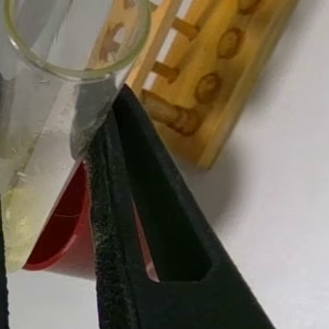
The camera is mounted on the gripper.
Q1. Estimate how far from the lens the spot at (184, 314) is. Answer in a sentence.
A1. Looking through the camera, the spot at (184, 314) is about 8.1 centimetres away.

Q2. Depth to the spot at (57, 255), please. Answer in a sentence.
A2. The distance from the camera to the spot at (57, 255) is 33.3 centimetres.

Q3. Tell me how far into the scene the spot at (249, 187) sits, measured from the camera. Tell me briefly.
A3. The spot at (249, 187) sits 37.9 centimetres from the camera.

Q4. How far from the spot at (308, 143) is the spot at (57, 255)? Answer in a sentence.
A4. A straight line from the spot at (57, 255) to the spot at (308, 143) would be 14.5 centimetres long.

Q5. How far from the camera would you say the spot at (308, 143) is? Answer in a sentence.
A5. The distance from the camera to the spot at (308, 143) is 36.4 centimetres.

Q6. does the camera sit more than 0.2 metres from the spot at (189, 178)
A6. yes

